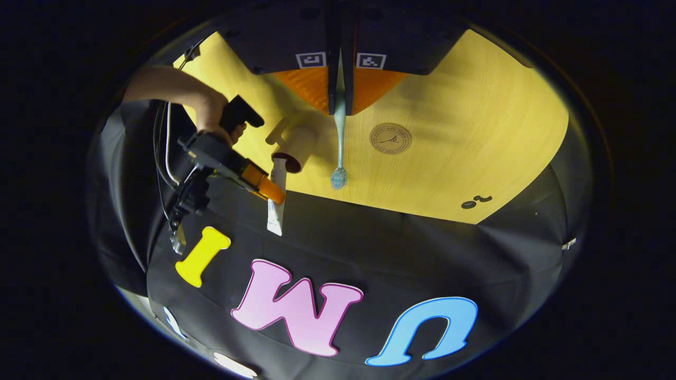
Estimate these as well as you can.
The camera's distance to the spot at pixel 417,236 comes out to 0.499m.
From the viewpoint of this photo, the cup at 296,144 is 0.341m away.
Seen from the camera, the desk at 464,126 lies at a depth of 0.242m.
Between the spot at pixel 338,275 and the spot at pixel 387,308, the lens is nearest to the spot at pixel 387,308.
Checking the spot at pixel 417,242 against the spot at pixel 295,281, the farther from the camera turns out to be the spot at pixel 417,242.
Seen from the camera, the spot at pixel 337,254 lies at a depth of 0.471m.
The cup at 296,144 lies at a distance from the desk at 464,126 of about 0.351m.
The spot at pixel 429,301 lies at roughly 0.307m from the camera.
